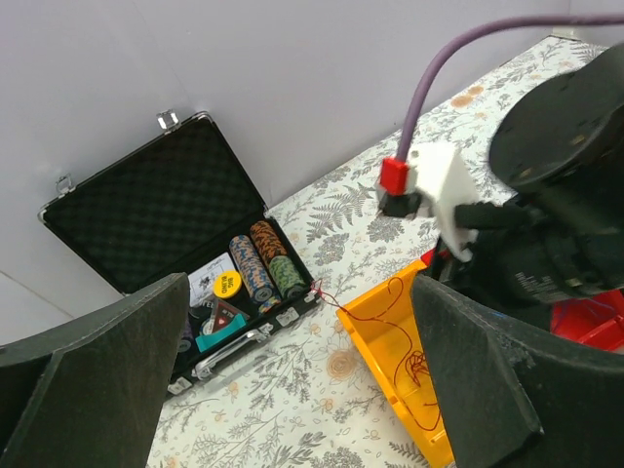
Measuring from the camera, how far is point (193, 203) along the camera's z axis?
2.121 ft

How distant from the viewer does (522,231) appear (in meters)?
0.231

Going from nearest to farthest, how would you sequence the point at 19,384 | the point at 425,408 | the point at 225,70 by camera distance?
the point at 19,384 → the point at 425,408 → the point at 225,70

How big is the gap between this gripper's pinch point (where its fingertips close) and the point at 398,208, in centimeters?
11.5

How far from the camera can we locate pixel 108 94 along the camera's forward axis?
537 mm

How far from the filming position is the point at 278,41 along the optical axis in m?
0.590

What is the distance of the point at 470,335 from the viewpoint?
98mm

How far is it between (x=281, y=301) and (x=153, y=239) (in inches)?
10.48

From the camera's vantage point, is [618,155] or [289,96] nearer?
[618,155]

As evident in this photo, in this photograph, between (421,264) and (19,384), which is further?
(421,264)

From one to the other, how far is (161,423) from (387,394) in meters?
0.343

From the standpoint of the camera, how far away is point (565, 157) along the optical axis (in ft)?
0.492

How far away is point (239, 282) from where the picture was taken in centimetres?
61.3

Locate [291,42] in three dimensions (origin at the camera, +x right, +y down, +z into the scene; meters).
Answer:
(-0.021, -0.307, 0.599)

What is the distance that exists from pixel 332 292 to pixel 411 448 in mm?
232

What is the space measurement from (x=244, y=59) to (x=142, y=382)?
0.572 m

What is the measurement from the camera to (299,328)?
1.802 feet

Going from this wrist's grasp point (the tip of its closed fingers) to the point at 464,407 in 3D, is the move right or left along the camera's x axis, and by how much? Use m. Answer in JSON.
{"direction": "right", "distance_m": 0.044}

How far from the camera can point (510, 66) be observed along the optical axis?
2.546ft

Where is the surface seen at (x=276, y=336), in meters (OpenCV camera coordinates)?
(-0.040, 0.144, 0.556)

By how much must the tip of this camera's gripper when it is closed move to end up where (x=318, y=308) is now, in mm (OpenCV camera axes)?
(22, 86, 410)

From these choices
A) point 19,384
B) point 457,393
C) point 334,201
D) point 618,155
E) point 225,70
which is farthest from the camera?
point 334,201

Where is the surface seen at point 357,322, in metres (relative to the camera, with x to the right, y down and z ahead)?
(0.063, 0.101, 0.457)

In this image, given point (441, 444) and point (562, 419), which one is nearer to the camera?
point (562, 419)

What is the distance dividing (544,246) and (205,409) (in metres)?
0.469

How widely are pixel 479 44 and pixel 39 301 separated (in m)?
0.958

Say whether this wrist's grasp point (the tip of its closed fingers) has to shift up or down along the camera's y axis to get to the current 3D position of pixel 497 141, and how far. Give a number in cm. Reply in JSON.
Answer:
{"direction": "up", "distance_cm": 6.4}
